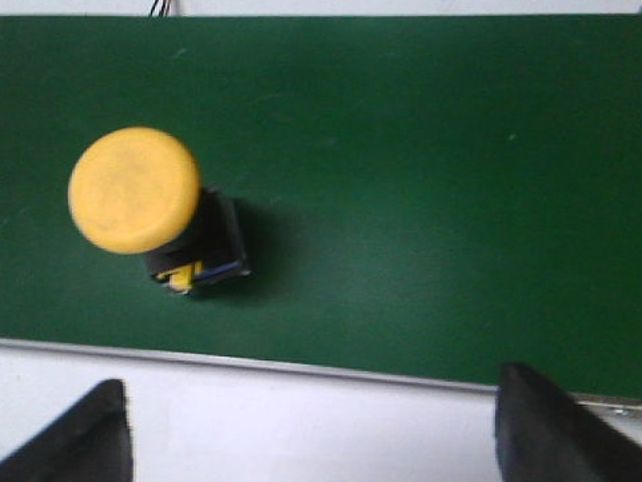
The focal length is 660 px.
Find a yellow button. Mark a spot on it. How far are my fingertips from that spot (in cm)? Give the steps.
Where the fingertips would meet: at (324, 422), depth: about 11.7 cm
Yellow button: at (134, 187), depth: about 18.3 cm
Ahead = object depth - fingertip depth = 18.3 - 11.7 = 6.6 cm
Right of the fingertips: about -5.1 cm
Down from the fingertips: about -4.7 cm
Total distance = sqrt(ahead^2 + right^2 + down^2) = sqrt(6.6^2 + (-5.1)^2 + (-4.7)^2) = 9.6 cm
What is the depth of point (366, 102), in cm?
26.3
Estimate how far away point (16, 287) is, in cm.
26.4
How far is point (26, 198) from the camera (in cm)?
27.4
